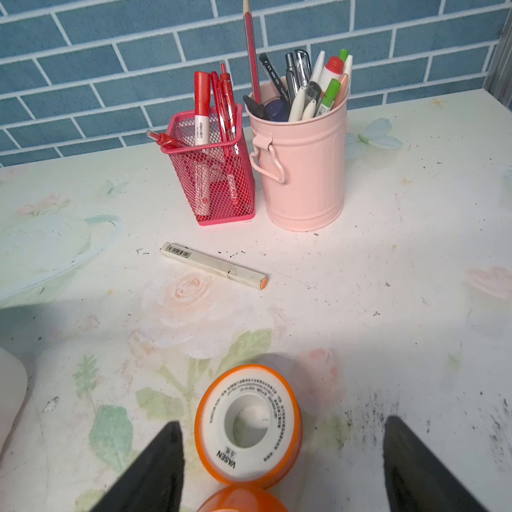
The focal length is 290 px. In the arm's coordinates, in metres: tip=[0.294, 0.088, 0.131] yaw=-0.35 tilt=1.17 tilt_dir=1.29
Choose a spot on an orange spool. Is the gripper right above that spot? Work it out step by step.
Orange spool: at (248, 426)
Where the gripper would land: (307, 479)
Gap right in the image ≈ -0.042 m
Gap up in the image ≈ 0.031 m
Image right, in the arm's axes = (cos(yaw), sin(yaw)) = (cos(-0.35), sin(-0.35)) = (0.939, -0.343)
Image up, in the arm's axes = (-sin(yaw), cos(yaw)) = (0.343, 0.939)
Move = gap right * image right + gap up * image up = -0.042 * (0.939, -0.343) + 0.031 * (0.343, 0.939) = (-0.029, 0.044) m
Goal = tip + move = (0.294, 0.088) + (-0.029, 0.044) = (0.265, 0.132) m
Distance to move = sqrt((-0.029)^2 + 0.044^2) = 0.053 m
Lined up (within 0.02 m)? 0.053 >= 0.02, so no
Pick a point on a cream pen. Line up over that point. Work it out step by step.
Cream pen: at (213, 266)
Where the gripper would land: (307, 479)
Gap right in the image ≈ -0.088 m
Gap up in the image ≈ 0.173 m
Image right, in the arm's axes = (cos(yaw), sin(yaw)) = (cos(-0.35), sin(-0.35)) = (0.939, -0.343)
Image up, in the arm's axes = (-sin(yaw), cos(yaw)) = (0.343, 0.939)
Move = gap right * image right + gap up * image up = -0.088 * (0.939, -0.343) + 0.173 * (0.343, 0.939) = (-0.023, 0.193) m
Goal = tip + move = (0.294, 0.088) + (-0.023, 0.193) = (0.271, 0.281) m
Distance to move = sqrt((-0.023)^2 + 0.193^2) = 0.194 m
Already lined up (within 0.02 m)? 0.194 >= 0.02, so no
